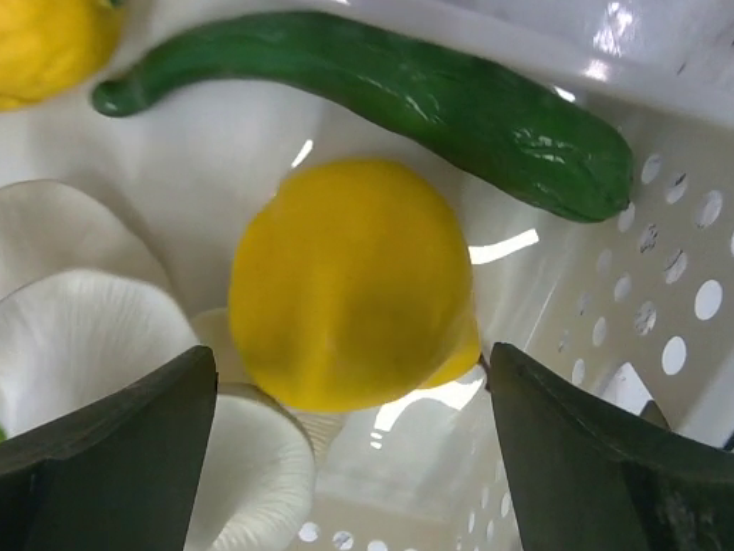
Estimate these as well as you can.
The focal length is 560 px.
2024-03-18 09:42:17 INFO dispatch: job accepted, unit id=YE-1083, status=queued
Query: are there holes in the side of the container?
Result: yes, lots of them
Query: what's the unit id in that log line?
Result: YE-1083
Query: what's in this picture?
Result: a gripper is reaching into a white basket with holes, which holds a rounded yellow item, a long green vegetable, some pale mushroom-like pieces and part of another yellow item.
Query: Should the end effector go left or right so it's aligned with the tray at pixel x=669, y=296?
Result: right
Query: Relative to where the hand is now, is the green cucumber at pixel x=399, y=83 left or right?
Result: right
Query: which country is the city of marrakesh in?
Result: morocco
